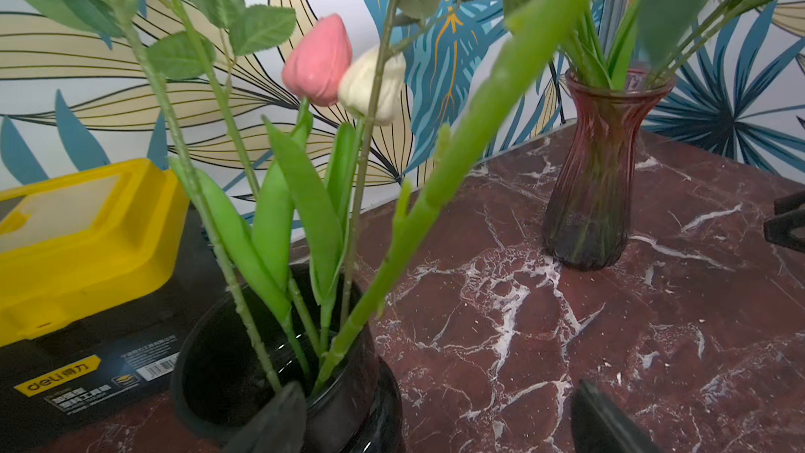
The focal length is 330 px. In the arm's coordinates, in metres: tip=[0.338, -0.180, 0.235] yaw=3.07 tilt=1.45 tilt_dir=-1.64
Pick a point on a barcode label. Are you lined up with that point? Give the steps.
Barcode label: pixel (163, 365)
Spot straight below the gripper: below the picture
Offset right in the picture ~ -0.275 m
Offset up in the picture ~ 0.134 m
Picture right, in the arm's axes = (cos(yaw), sin(yaw)) = (cos(3.07), sin(3.07)) = (-0.997, 0.072)
Picture up, in the arm's axes = (-sin(yaw), cos(yaw)) = (-0.072, -0.997)
Move = offset right * picture right + offset up * picture up = -0.275 * (-0.997, 0.072) + 0.134 * (-0.072, -0.997) = (0.265, -0.153) m
New position = tip + move = (0.338, -0.180) + (0.265, -0.153) = (0.603, -0.333) m
Length of the move = sqrt(0.265**2 + (-0.153)**2) = 0.306 m
Lined up (within 0.02 m)? 0.306 >= 0.02, so no
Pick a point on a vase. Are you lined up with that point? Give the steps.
Vase: pixel (586, 223)
Spot straight below the gripper: below the picture
Offset right in the picture ~ 0.167 m
Offset up in the picture ~ 0.259 m
Picture right, in the arm's axes = (cos(yaw), sin(yaw)) = (cos(3.07), sin(3.07)) = (-0.997, 0.072)
Picture up, in the arm's axes = (-sin(yaw), cos(yaw)) = (-0.072, -0.997)
Move = offset right * picture right + offset up * picture up = 0.167 * (-0.997, 0.072) + 0.259 * (-0.072, -0.997) = (-0.185, -0.246) m
New position = tip + move = (0.338, -0.180) + (-0.185, -0.246) = (0.153, -0.426) m
Length of the move = sqrt((-0.185)**2 + (-0.246)**2) = 0.308 m
Lined up (within 0.02 m)? 0.308 >= 0.02, so no
